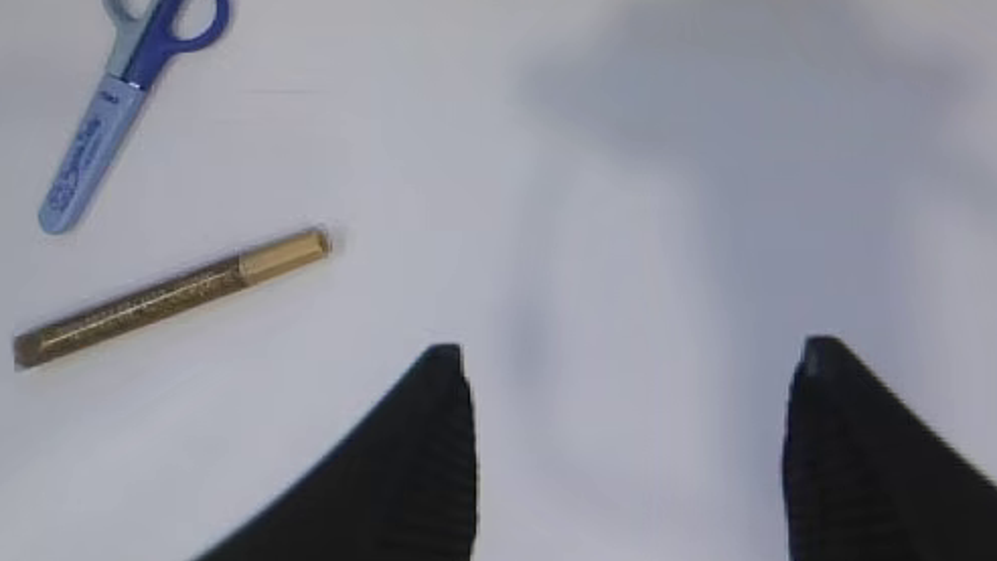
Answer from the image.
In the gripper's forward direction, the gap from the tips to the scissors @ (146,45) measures 30.8 cm.
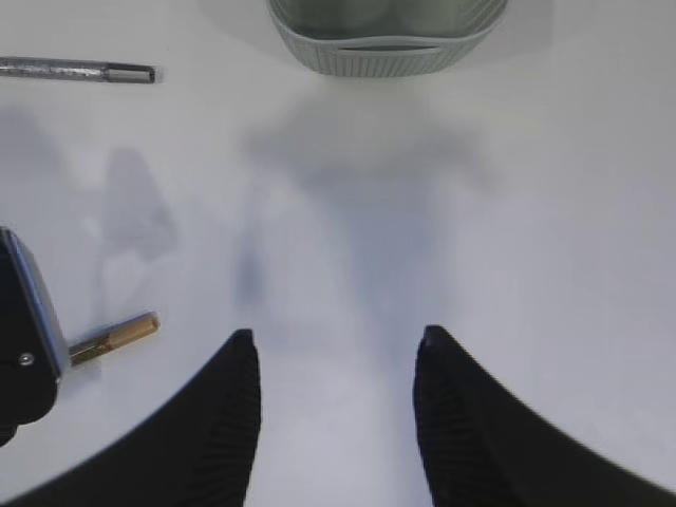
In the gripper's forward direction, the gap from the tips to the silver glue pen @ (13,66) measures 30.9 cm.
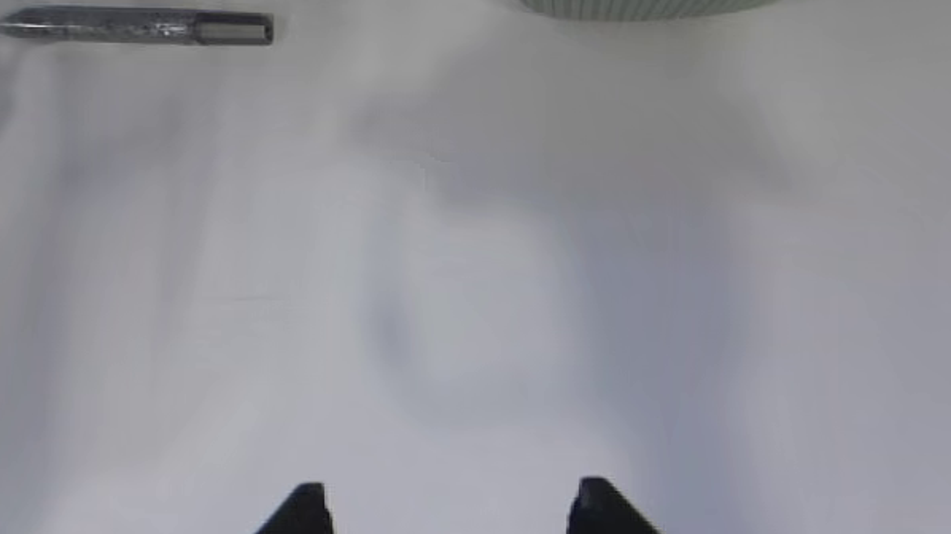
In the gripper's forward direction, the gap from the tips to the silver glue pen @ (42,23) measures 29.5 cm.
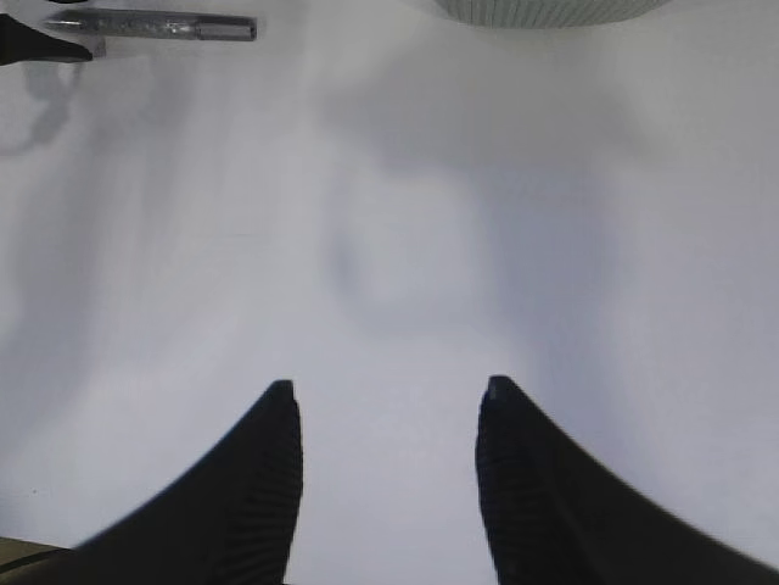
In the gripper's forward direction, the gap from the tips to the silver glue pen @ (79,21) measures 29.4 cm.
